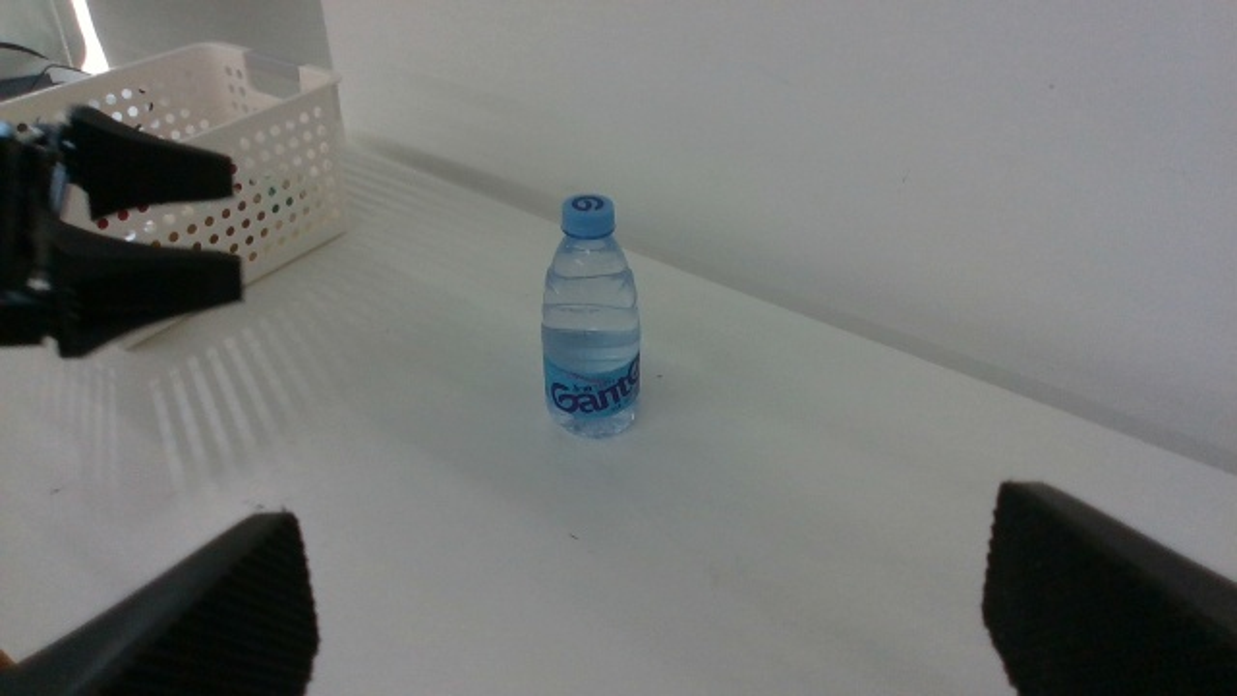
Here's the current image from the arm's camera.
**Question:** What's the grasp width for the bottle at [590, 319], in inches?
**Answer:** approx. 2.5 inches

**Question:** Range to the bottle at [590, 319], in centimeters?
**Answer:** approx. 54.9 centimeters

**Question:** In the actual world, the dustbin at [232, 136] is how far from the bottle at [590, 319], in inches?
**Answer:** approx. 13.8 inches

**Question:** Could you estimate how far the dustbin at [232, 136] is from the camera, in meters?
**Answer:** approx. 0.689 meters

